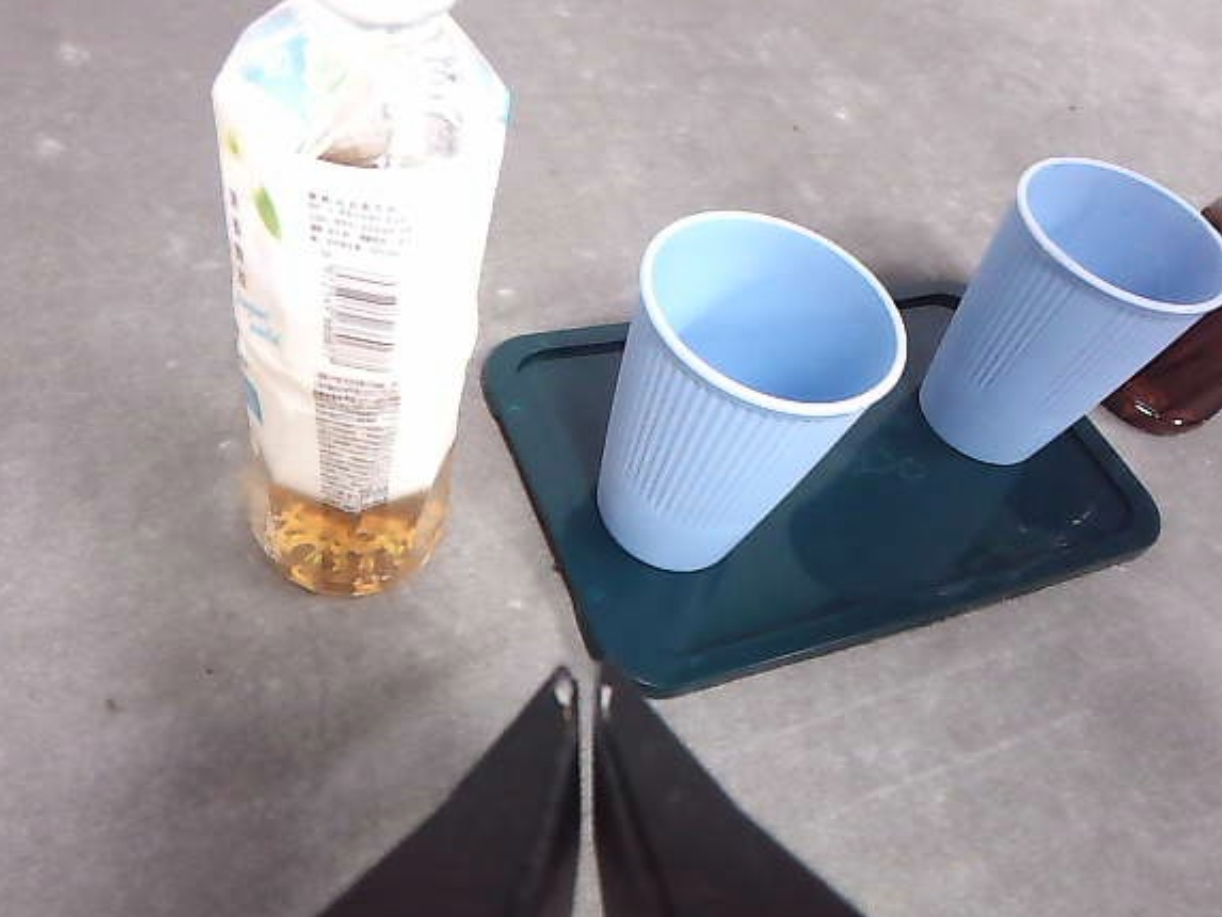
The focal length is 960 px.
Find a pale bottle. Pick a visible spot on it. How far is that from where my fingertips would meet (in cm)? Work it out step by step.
Where the fingertips would meet: pixel (595, 695), depth: about 12.3 cm
Pale bottle: pixel (363, 267), depth: about 19.7 cm
Forward = object depth - fingertip depth = 19.7 - 12.3 = 7.4 cm
Right of the fingertips: about -4.7 cm
Down from the fingertips: about -6.9 cm
Total distance = sqrt(forward^2 + right^2 + down^2) = sqrt(7.4^2 + (-4.7)^2 + (-6.9)^2) = 11.2 cm
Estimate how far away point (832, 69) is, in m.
0.61
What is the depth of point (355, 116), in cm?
18.7
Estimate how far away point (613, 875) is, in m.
0.11
